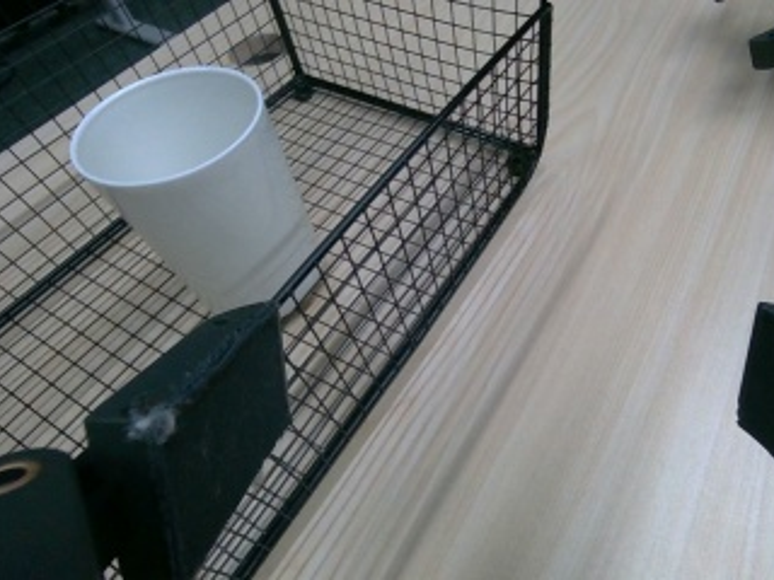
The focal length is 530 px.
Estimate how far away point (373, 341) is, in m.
0.265
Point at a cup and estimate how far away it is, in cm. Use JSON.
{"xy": [177, 146], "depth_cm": 23.9}
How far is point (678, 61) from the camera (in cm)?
39.1
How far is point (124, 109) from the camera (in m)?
0.215
